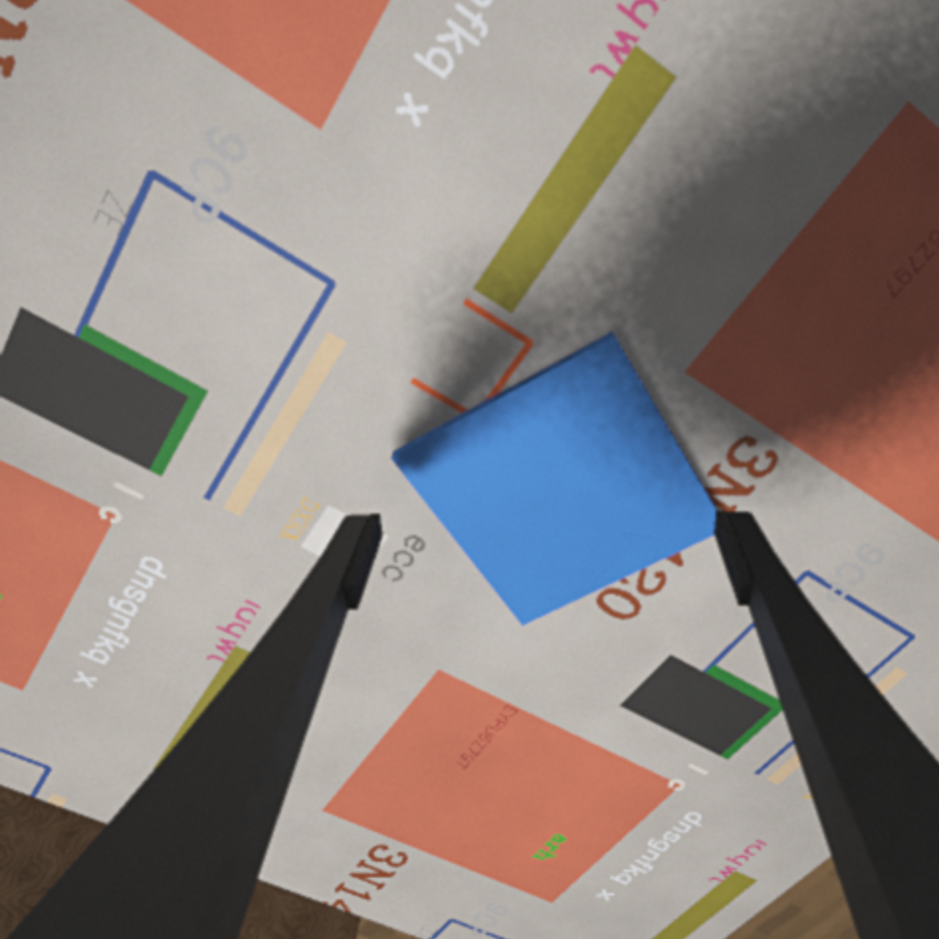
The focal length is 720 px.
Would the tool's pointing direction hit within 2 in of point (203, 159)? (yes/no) No
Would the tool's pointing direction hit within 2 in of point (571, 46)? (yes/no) No
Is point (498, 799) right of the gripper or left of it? Left
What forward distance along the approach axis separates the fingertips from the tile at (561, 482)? Approx. 19 mm
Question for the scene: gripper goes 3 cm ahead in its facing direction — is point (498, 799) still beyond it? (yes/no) No
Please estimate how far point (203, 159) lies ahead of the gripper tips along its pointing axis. Approx. 22 mm
